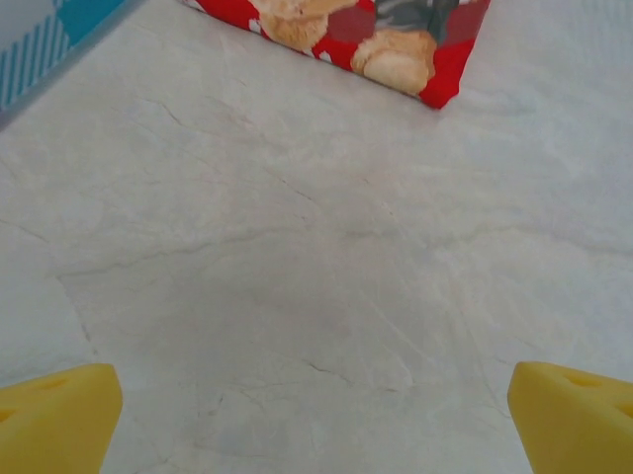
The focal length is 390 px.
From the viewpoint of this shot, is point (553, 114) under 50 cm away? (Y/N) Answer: Y
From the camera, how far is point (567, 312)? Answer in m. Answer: 0.228 m
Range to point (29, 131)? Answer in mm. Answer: 240 mm
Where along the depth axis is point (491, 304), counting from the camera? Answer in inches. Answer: 8.8 in
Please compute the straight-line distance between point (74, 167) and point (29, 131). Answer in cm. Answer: 4.2 cm
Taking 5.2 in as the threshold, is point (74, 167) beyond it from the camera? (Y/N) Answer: Y
